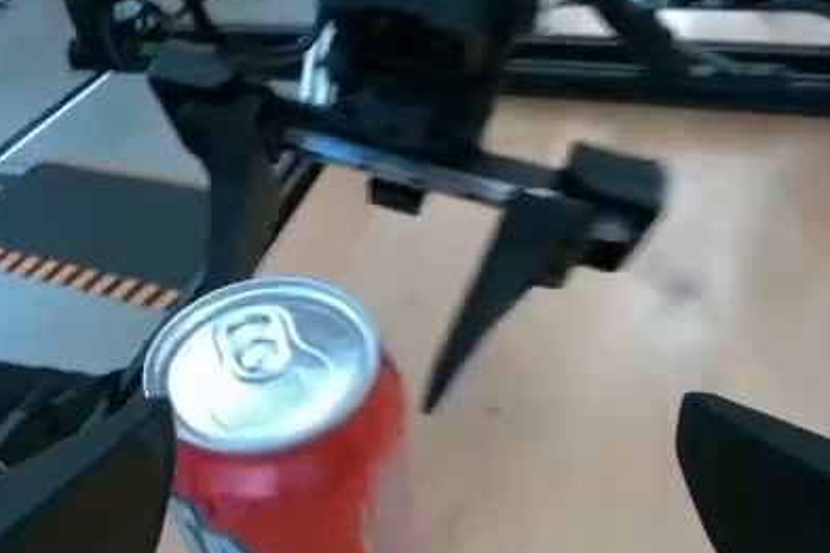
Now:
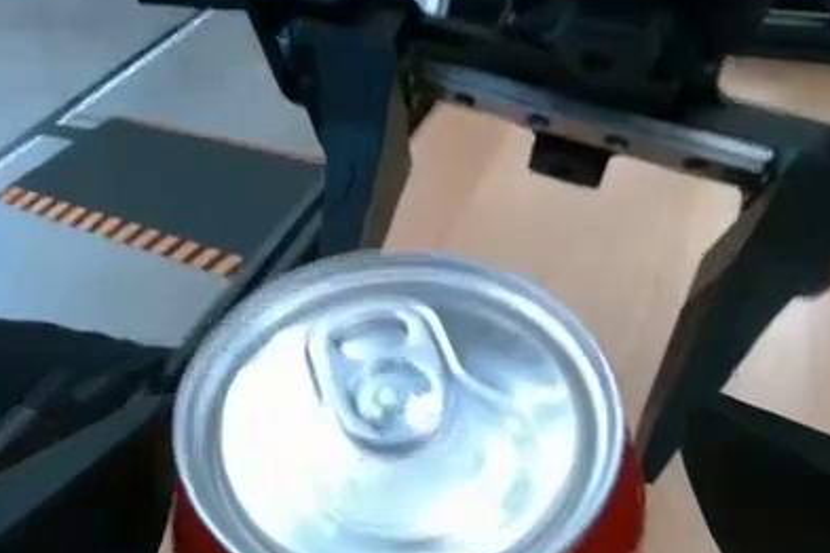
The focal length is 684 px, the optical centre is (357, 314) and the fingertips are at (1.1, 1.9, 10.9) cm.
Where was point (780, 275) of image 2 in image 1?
[516, 270]
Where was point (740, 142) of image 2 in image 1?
[496, 180]
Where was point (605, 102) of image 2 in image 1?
[408, 155]
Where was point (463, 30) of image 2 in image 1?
[308, 107]
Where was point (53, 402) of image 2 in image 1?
[35, 405]
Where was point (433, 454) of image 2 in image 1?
[280, 382]
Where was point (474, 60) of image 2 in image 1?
[318, 126]
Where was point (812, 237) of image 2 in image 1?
[530, 244]
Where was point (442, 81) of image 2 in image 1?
[298, 141]
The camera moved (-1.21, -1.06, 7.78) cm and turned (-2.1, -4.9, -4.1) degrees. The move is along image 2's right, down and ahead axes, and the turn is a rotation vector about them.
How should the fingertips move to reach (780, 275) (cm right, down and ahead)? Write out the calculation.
Match in image 1: (516, 270)
Lens distortion: small
Corrected for the turn = (516, 270) rotated by (2.1, 4.9, 4.1) degrees = (583, 257)
Parallax in x = 583 - 780 = -197 px
Pixels from centre = 583 - 357 = 226 px
Depth = (focal length · move right - pixels from centre · move ahead) / parallax = (684 · (-1.21) - 226 · 7.78) / (-197) = (-827.64 - 1758.28) / (-197) = -2585.92 / (-197) = 13.1 cm
Right of the camera = (x - centre x) · depth / focal length = (780 - 357) · 13.1 / 684 = 8.1 cm
Down from the camera = (y - centre y) · depth / focal length = (275 - 314) · 13.1 / 684 = -0.7 cm
From the fingertips = (right, down, depth) - fingertips = (8.1, -0.7, 13.1) - (1.1, 1.9, 10.9) = (7.0, -2.6, 2.2) cm
Would closing now pinch that exact spot? no
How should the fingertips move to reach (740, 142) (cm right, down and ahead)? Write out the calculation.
Match in image 1: (496, 180)
Lens distortion: small
Corrected for the turn = (496, 180) rotated by (2.1, 4.9, 4.1) degrees = (570, 163)
Parallax in x = 570 - 740 = -170 px
Pixels from centre = 570 - 357 = 213 px
Depth = (focal length · move right - pixels from centre · move ahead) / parallax = (684 · (-1.21) - 213 · 7.78) / (-170) = (-827.64 - 1657.14) / (-170) = -2484.78 / (-170) = 14.6 cm
Right of the camera = (x - centre x) · depth / focal length = (740 - 357) · 14.6 / 684 = 8.2 cm
Down from the camera = (y - centre y) · depth / focal length = (142 - 314) · 14.6 / 684 = -3.7 cm
From the fingertips = (right, down, depth) - fingertips = (8.2, -3.7, 14.6) - (1.1, 1.9, 10.9) = (7.1, -5.6, 3.7) cm
Would closing now pinch that exact spot? no
